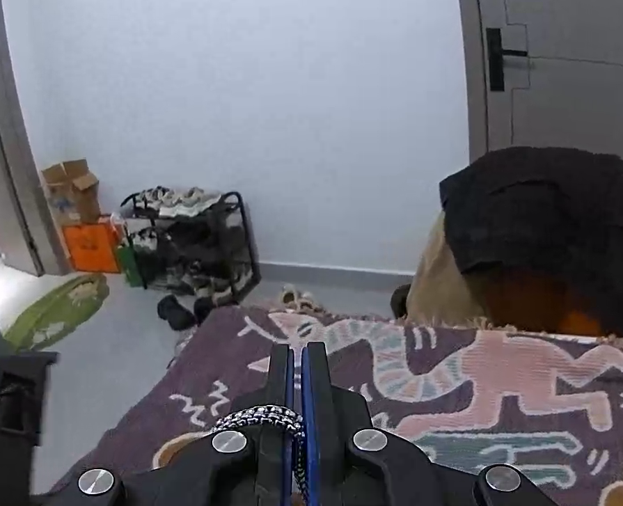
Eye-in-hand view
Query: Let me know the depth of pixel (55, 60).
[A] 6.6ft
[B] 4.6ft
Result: [A] 6.6ft
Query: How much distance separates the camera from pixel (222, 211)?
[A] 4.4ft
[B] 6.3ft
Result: [B] 6.3ft
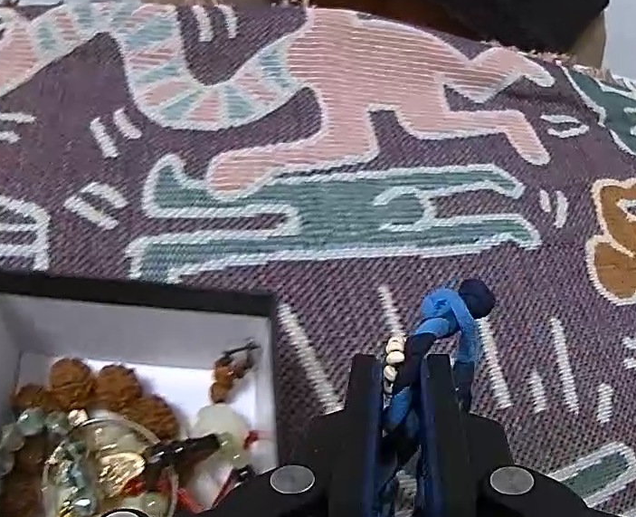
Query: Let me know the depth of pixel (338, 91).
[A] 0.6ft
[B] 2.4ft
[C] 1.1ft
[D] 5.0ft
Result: [C] 1.1ft
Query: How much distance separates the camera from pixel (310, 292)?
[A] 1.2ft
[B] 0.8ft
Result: [B] 0.8ft
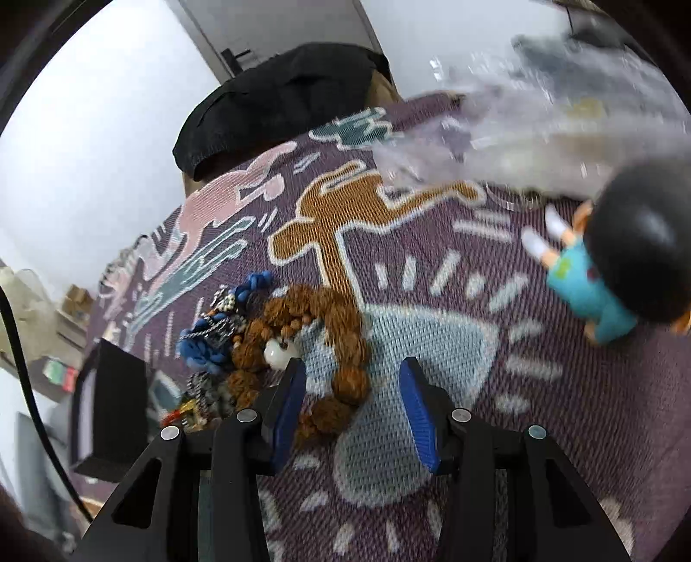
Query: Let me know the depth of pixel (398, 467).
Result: 0.3ft
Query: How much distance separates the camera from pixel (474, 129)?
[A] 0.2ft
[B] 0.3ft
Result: [B] 0.3ft
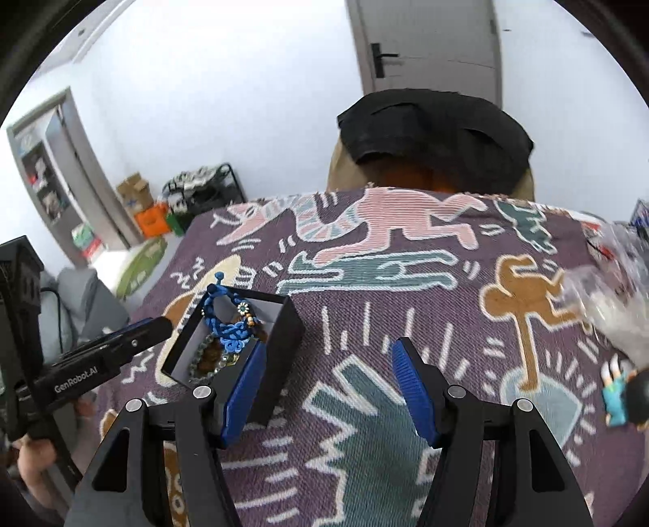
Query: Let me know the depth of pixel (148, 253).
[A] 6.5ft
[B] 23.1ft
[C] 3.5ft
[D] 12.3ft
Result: [A] 6.5ft
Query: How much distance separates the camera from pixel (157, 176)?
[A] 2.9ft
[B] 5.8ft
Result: [B] 5.8ft
